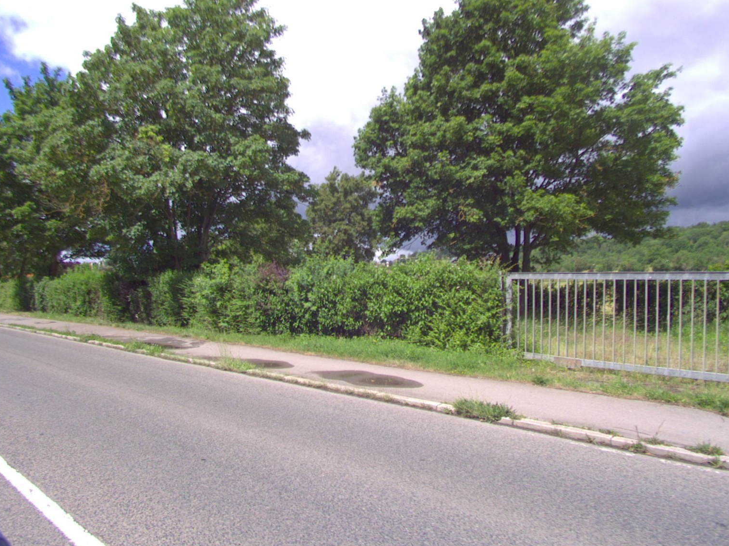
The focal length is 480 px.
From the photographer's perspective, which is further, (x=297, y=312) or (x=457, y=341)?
(x=297, y=312)

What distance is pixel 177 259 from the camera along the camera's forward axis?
63.6 ft

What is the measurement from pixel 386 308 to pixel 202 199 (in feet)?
35.9

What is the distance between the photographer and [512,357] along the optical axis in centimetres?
944

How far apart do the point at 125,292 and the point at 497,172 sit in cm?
1597

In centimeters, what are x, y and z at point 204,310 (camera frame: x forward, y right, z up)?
(1604, -542, -125)

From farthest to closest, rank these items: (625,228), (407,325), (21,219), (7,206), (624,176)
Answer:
(7,206)
(21,219)
(625,228)
(624,176)
(407,325)

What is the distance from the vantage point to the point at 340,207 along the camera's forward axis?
38998 mm

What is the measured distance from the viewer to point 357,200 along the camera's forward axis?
38.3 metres

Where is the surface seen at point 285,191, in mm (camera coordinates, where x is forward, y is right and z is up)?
(20637, -3438, 3435)

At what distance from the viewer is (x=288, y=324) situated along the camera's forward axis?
13271 mm

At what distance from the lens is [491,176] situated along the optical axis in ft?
59.1

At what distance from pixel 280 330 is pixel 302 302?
1198 millimetres

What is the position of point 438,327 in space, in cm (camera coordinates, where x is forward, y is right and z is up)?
(1052, 160, -117)

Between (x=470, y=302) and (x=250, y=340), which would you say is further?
(x=250, y=340)

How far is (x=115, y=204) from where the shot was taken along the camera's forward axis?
2015 centimetres

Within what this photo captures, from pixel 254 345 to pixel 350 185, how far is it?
30.0 m

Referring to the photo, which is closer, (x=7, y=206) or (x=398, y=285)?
(x=398, y=285)

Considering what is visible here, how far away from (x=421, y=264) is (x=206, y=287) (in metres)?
7.70

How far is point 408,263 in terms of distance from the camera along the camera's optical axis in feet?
38.3

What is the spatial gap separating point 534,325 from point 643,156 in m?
8.17

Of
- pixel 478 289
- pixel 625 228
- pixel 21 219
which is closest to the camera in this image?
pixel 478 289

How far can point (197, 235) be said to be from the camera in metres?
20.9
